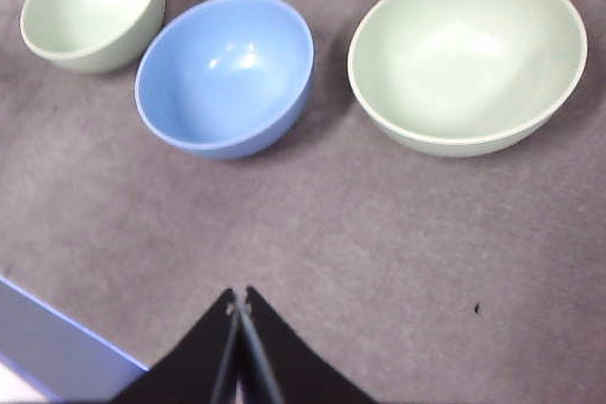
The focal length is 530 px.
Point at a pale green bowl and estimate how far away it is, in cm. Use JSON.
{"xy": [94, 2], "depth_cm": 51.8}
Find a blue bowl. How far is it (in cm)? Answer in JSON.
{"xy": [225, 75], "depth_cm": 44.4}
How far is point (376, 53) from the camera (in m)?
0.377
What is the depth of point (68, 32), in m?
0.506
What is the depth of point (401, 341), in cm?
32.2
